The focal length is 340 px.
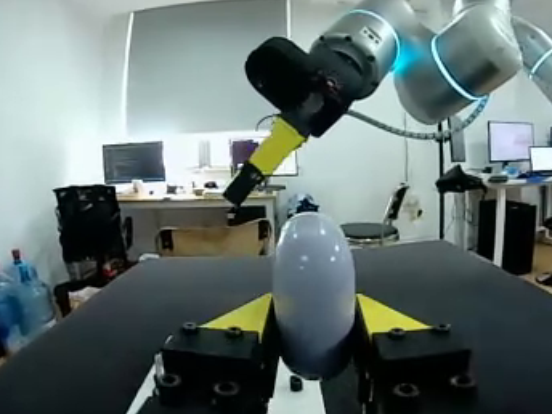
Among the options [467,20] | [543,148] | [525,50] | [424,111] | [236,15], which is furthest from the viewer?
[236,15]

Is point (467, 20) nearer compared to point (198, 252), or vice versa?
point (467, 20)

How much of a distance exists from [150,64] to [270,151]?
306.8 centimetres

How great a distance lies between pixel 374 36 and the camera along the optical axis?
1.133 ft

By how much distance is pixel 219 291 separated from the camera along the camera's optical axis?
20.63 inches

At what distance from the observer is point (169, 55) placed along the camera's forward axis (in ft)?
9.098

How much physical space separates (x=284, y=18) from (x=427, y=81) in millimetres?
2802

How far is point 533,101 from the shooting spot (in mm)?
2570

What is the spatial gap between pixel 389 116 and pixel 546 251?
77.14 inches

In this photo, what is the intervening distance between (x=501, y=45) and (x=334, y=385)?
390mm

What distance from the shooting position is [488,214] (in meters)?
2.239

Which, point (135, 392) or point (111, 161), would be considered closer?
point (135, 392)

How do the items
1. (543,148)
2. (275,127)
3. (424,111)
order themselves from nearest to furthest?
(275,127)
(424,111)
(543,148)

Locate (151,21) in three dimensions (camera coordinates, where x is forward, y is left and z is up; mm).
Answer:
(2736, 1247, 1722)

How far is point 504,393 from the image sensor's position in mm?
201

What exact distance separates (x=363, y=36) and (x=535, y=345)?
0.391 m

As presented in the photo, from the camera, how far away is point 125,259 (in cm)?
213.5

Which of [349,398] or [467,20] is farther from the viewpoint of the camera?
[467,20]

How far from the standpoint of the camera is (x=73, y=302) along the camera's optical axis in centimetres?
157.2

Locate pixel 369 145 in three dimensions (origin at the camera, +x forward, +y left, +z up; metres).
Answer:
(2.819, -0.812, 0.532)

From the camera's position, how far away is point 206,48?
275.8 cm

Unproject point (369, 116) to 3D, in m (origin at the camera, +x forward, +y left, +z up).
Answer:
(2.791, -0.814, 0.786)

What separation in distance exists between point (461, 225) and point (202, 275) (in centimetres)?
259.0
